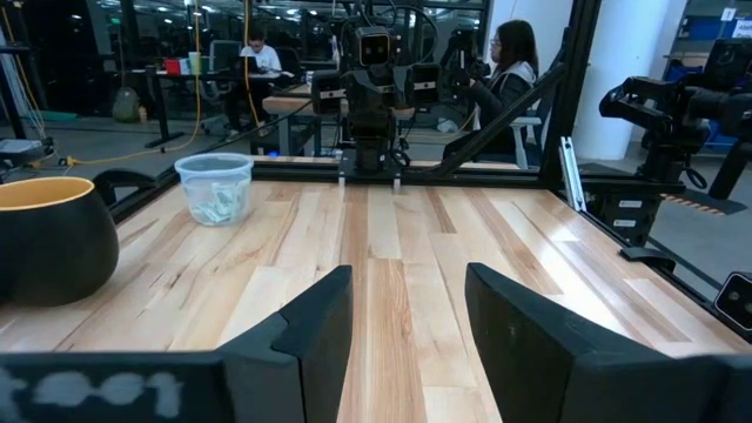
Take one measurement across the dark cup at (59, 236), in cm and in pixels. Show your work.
Real span ≈ 12.8 cm
Edge pixels: (59, 178), (59, 304)
Span in the image = 304 − 178 = 126 px
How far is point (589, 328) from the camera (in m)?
0.07
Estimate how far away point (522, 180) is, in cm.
77.6
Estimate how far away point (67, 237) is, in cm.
33.9
